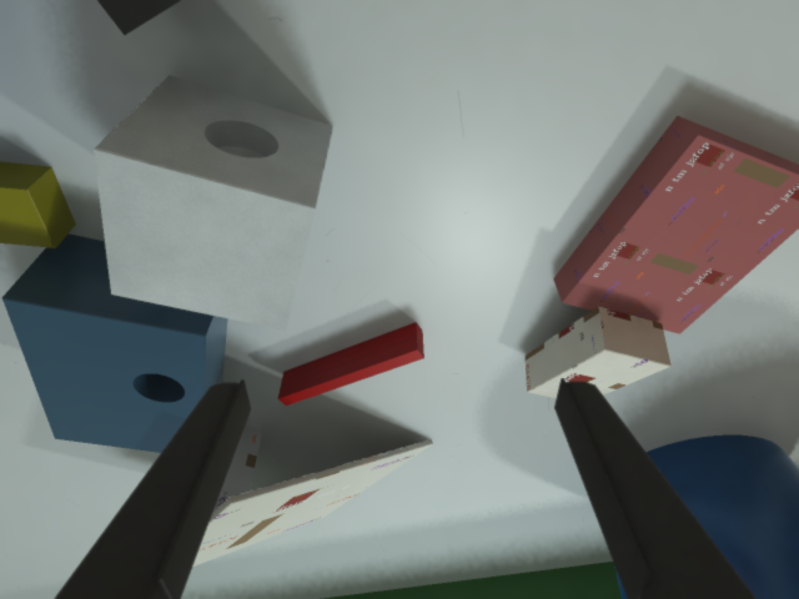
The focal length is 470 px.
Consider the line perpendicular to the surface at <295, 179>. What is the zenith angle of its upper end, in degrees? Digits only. 90
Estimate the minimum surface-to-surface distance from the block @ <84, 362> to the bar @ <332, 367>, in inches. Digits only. 1.5
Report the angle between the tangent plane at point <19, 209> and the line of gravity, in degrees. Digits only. 90
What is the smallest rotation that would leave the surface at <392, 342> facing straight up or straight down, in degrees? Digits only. 90
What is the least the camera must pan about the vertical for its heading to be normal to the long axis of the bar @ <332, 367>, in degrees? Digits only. 28
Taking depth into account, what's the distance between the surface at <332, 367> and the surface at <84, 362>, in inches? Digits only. 5.1
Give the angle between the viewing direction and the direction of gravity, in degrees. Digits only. 44
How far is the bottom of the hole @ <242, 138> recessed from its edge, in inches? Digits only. 0.4
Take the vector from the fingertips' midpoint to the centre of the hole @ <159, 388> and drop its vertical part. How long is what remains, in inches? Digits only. 6.9
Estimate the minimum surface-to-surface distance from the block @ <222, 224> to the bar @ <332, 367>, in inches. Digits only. 3.2
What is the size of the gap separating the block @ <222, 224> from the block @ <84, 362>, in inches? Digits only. 1.3
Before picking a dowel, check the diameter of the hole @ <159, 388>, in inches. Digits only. 1.0
